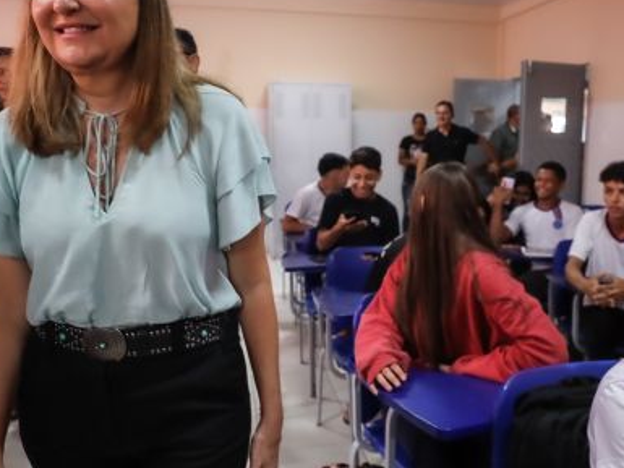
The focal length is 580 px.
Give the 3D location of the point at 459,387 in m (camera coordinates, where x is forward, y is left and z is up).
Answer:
(1.51, -0.39, -0.41)

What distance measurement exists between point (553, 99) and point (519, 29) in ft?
6.34

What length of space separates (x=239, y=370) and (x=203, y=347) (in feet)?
0.34

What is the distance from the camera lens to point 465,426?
4.29ft

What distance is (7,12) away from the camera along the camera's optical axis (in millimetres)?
6957

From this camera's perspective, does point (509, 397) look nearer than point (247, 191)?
No

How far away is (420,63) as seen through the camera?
25.4 ft

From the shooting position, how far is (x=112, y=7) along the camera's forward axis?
933mm

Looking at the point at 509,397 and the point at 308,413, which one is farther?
the point at 308,413

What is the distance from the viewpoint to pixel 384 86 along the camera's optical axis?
25.3 feet

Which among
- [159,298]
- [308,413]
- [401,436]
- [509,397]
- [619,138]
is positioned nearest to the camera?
[159,298]

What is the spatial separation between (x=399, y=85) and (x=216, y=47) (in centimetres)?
241

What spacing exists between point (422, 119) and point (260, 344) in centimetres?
649

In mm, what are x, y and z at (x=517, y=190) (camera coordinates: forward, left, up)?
(4756, -1747, 369)

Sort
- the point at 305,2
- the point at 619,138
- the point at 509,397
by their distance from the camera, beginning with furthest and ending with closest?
the point at 305,2
the point at 619,138
the point at 509,397

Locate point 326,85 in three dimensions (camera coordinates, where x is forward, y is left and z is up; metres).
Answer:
(7.34, -0.21, 1.88)

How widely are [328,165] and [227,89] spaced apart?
10.5 ft

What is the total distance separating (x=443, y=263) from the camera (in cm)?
177

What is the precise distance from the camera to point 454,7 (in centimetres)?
759

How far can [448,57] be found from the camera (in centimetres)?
777

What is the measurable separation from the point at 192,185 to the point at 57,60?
0.97ft

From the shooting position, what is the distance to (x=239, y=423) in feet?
3.50
